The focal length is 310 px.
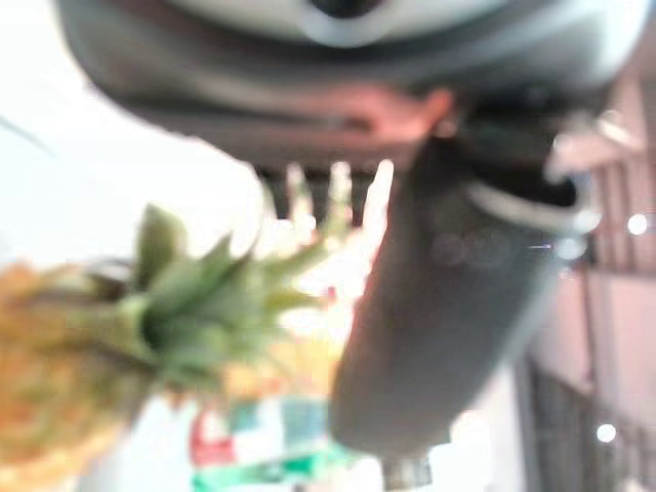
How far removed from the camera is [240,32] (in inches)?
1.58

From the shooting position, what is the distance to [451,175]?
0.173 feet

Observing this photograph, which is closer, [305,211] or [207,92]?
[207,92]

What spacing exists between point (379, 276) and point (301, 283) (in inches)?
3.82

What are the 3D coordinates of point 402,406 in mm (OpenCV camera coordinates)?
(14, 34, 70)

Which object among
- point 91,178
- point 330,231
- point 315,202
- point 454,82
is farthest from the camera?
point 91,178

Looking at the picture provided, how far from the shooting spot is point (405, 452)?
80 mm

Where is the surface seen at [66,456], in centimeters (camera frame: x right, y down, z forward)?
(-10.2, 7.3, 11.3)

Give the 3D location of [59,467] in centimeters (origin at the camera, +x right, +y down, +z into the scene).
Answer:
(-10.5, 7.8, 11.4)

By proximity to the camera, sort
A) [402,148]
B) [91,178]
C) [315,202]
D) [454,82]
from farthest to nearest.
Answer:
[91,178] → [315,202] → [402,148] → [454,82]

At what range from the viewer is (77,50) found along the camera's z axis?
4.4 cm

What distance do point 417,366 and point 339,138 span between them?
4.9 cm

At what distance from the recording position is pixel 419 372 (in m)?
0.064

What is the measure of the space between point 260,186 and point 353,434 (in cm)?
8.0

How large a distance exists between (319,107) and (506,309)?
4.7 cm

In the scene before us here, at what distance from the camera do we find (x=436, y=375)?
63mm

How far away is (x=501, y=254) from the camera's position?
0.050m

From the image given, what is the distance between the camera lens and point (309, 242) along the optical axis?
0.148 m

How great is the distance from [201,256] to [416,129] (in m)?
0.117

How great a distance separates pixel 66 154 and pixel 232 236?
0.706ft

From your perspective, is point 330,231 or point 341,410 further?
point 330,231

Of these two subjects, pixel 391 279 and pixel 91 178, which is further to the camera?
pixel 91 178

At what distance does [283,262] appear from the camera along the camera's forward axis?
6.00 inches
